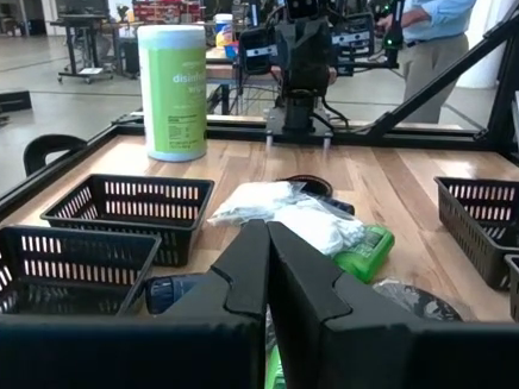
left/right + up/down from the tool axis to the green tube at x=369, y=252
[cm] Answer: Right: 12.3 cm, down: 14.0 cm
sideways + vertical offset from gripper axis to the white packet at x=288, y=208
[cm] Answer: Right: 5.1 cm, down: 12.1 cm
